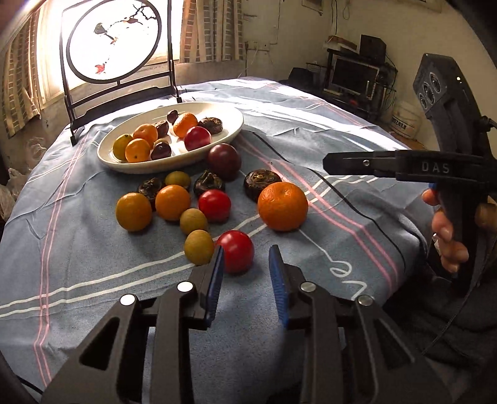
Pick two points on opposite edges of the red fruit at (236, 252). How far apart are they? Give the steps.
Real size ≈ 3.2 cm
Edges: (229, 230), (243, 271)
Size in the image = sqrt((243 - 229)^2 + (271 - 230)^2) = 43 px
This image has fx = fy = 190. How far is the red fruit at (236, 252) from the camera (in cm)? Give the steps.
Distance from the camera = focal length * real size / size in the image = 190 * 3.2 / 43 = 14.1 cm
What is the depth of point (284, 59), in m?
1.218
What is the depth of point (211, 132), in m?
0.296
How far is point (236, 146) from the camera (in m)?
0.292
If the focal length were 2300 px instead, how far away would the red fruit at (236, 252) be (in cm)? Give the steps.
Distance from the camera = focal length * real size / size in the image = 2300 * 3.2 / 43 = 171.2 cm
